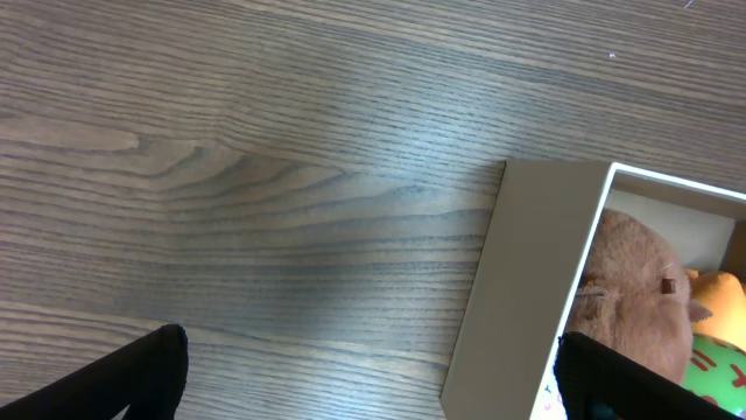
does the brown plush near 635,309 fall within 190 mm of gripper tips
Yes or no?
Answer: yes
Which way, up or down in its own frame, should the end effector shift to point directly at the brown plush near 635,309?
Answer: down
